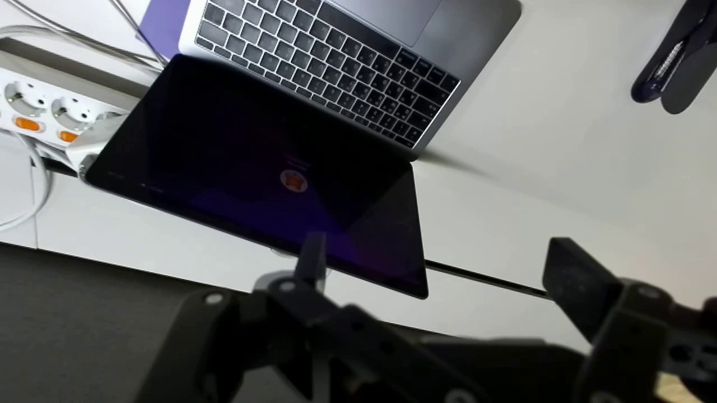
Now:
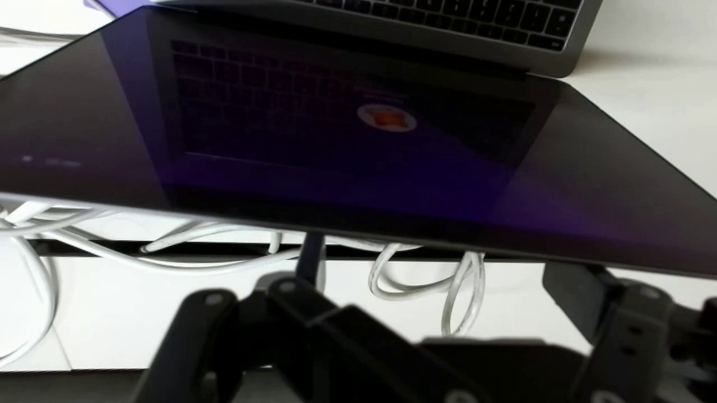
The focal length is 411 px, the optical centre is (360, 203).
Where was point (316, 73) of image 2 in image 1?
[268, 138]
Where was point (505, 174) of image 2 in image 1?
[336, 224]
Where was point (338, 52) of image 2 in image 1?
[285, 119]
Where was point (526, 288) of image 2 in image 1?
hidden
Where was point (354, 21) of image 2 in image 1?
[300, 100]
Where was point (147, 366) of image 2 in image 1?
[96, 259]
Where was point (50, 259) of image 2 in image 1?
[51, 173]
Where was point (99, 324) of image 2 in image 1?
[71, 223]
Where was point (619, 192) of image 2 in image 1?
[382, 243]
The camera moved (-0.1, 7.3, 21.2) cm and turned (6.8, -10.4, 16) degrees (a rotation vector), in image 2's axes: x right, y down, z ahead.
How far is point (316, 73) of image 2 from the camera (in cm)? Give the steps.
Same point in image 1: (268, 138)
Lens distortion: small
Corrected for the turn = (268, 138) rotated by (-6.8, 10.4, -16) degrees = (337, 205)
Shift in y = 205 - 73 = 132 px
Pixels from centre = 205 - 203 = 2 px
Depth = (focal length × move down - pixels from centre × move ahead) / shift = (411 × 7.3 - 2 × 21.2) / 132 = (3000.3 - 42.4) / 132 = 2957.9 / 132 = 22.4 cm
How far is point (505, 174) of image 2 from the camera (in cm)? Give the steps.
Same point in image 1: (336, 224)
Lens distortion: small
Corrected for the turn = (336, 224) rotated by (-6.8, 10.4, -16) degrees = (424, 269)
Shift in y = 269 - 174 = 95 px
Pixels from centre = 269 - 203 = 66 px
Depth = (focal length × move down - pixels from centre × move ahead) / shift = (411 × 7.3 - 66 × 21.2) / 95 = (3000.3 - 1399.2) / 95 = 1601.1 / 95 = 16.9 cm
